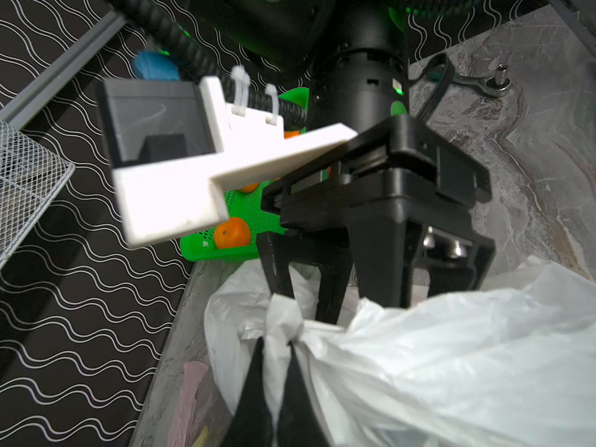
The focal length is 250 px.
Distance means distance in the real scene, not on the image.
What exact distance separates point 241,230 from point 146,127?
0.43 m

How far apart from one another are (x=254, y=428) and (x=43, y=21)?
0.69m

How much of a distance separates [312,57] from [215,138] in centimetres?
9.1

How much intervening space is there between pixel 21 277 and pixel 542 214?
2.354ft

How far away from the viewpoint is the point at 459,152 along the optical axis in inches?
4.17

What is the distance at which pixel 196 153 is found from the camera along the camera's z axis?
7.6 cm

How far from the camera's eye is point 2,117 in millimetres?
326

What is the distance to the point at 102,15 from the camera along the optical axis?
491mm

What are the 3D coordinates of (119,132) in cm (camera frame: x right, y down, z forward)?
(-4.9, -2.4, 6.4)

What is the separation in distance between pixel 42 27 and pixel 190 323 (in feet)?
1.91

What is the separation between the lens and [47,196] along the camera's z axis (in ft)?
0.95

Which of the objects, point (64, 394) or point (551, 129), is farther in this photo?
point (64, 394)

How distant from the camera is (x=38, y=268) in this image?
37.7cm

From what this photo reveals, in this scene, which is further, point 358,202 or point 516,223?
point 516,223

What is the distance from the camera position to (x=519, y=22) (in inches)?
18.09

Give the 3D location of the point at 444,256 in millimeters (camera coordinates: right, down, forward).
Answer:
(57, 12, 104)

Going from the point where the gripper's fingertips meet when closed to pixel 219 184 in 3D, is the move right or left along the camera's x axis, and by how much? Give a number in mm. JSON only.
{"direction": "left", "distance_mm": 20}

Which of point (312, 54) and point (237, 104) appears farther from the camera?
point (312, 54)

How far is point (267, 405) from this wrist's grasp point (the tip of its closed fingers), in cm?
2.9

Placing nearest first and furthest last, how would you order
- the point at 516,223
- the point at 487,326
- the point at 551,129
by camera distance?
the point at 487,326 < the point at 516,223 < the point at 551,129

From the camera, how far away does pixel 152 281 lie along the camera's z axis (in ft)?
1.75

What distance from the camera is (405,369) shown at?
0.07 m

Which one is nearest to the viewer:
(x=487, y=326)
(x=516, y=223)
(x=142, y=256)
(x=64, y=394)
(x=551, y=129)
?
(x=487, y=326)

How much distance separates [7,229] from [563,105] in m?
0.71

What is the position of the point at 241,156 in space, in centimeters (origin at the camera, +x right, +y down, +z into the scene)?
(-1.9, -2.1, 8.2)

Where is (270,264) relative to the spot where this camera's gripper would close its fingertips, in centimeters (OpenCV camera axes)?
(-0.8, -2.5, 4.3)

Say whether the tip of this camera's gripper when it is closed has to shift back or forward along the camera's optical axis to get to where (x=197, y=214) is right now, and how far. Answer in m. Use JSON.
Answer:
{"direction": "back", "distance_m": 0.022}
